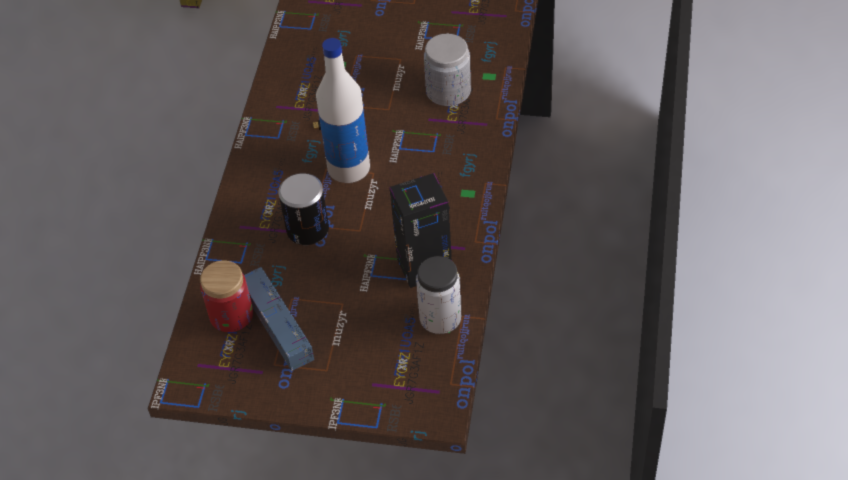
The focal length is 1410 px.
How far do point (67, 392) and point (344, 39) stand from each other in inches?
39.25

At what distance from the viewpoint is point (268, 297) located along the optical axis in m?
2.290

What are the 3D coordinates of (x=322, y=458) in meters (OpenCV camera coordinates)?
(-0.209, 0.451, 2.902)

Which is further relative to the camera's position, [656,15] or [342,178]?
[656,15]

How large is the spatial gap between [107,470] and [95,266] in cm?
54.1

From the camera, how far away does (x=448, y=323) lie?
225.3 cm

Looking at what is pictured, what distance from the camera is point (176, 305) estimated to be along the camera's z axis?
316.0cm

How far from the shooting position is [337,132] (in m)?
2.382

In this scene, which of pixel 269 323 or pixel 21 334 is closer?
pixel 269 323

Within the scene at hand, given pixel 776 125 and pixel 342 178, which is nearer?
pixel 342 178

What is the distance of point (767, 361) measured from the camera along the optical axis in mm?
2993

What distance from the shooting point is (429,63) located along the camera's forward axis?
8.272ft

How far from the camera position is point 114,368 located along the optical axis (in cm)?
306.4

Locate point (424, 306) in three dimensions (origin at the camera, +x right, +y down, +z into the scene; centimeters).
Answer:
(0.1, 10.5, 222.6)

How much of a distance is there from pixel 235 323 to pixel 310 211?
0.733ft

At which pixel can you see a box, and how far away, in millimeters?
(278, 320), 2261 millimeters

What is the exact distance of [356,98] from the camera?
2.346 meters

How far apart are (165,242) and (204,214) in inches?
4.57
